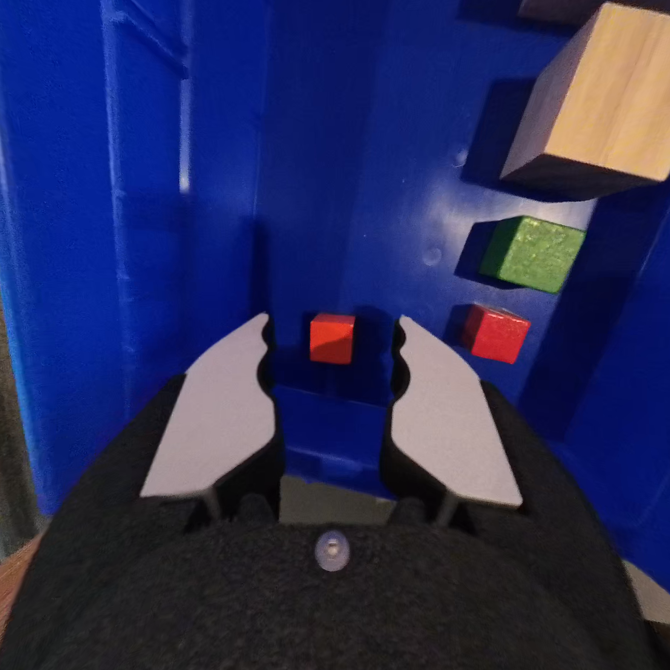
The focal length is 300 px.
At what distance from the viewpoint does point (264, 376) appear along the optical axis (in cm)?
9.7

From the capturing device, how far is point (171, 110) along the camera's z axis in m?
0.096

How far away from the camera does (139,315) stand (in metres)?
0.101

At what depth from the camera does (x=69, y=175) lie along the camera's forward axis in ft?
0.240

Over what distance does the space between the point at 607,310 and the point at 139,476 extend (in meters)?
0.190

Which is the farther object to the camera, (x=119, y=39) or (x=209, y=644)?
(x=119, y=39)

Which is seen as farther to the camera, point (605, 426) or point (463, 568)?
point (605, 426)

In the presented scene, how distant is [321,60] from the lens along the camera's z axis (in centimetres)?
13.4

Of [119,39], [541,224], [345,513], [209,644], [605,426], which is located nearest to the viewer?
[209,644]

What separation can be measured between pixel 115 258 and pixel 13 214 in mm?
25

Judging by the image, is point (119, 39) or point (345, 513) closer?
point (119, 39)

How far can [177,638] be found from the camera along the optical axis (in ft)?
0.129

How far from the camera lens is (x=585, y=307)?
0.471ft

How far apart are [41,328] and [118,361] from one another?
0.025 metres

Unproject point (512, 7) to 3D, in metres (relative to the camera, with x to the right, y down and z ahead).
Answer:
(0.069, -0.127, 0.121)

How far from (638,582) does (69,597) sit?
28.7cm

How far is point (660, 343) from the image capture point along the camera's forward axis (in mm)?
122

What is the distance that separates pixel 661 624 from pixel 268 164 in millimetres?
495

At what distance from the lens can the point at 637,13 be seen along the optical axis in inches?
3.43

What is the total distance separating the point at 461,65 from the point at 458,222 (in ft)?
0.199

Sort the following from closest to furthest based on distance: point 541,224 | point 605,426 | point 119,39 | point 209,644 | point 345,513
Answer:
point 209,644 < point 119,39 < point 541,224 < point 605,426 < point 345,513

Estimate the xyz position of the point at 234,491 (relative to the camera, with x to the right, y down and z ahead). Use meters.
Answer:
(-0.022, 0.034, 0.065)

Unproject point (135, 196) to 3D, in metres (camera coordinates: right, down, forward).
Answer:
(-0.059, -0.041, 0.091)
